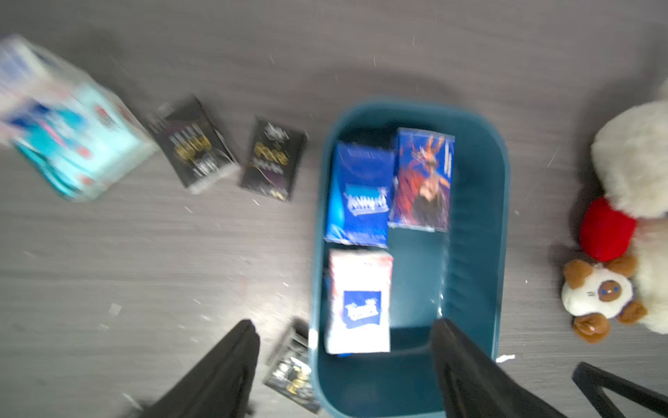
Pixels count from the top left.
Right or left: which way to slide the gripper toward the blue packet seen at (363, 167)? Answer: Right
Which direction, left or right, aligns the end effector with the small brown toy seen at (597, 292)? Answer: Right
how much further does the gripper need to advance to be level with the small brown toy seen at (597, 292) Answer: 5in
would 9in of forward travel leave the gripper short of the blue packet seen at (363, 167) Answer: Nope
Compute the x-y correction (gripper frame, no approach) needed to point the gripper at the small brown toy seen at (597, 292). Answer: Right 12in / down 5in
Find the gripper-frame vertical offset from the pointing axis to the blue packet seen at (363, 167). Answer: Up 1in
